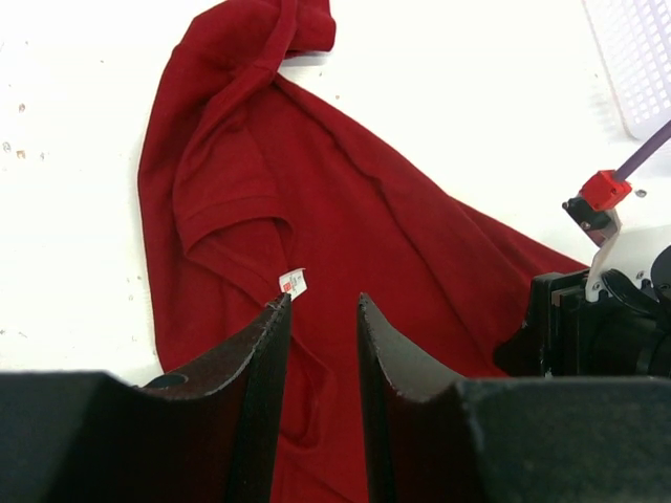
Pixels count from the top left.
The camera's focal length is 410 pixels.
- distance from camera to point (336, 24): 0.370 m.
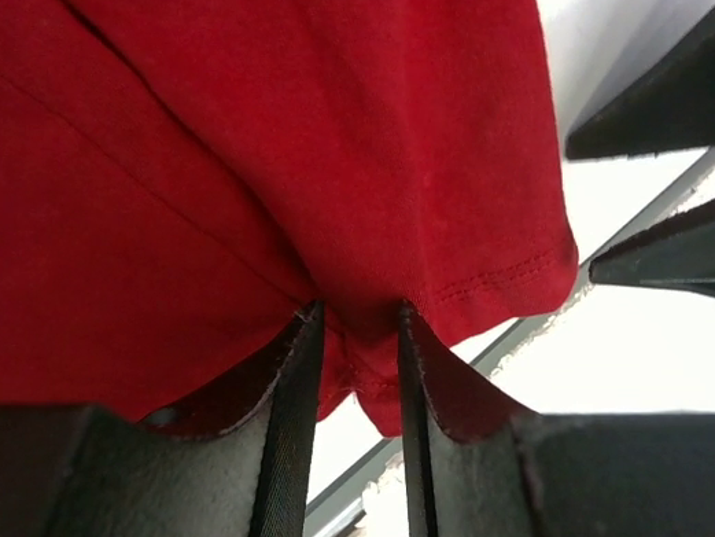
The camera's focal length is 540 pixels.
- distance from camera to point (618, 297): 0.257 m.
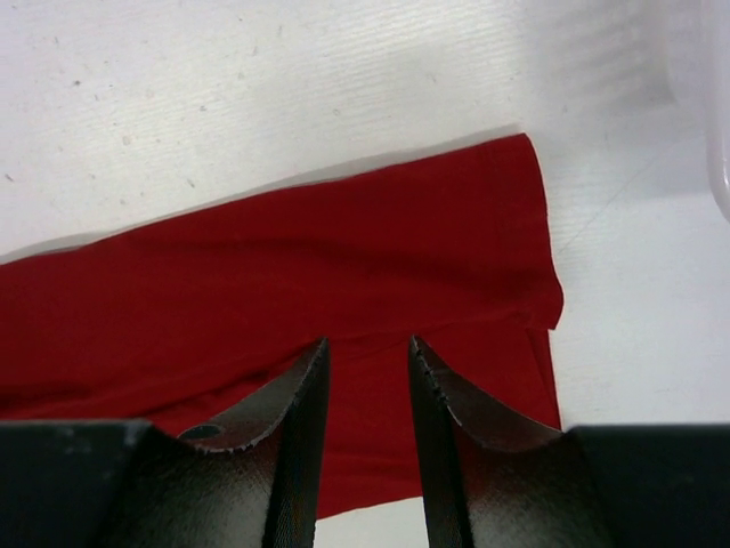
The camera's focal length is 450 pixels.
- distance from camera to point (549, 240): 0.236 m.
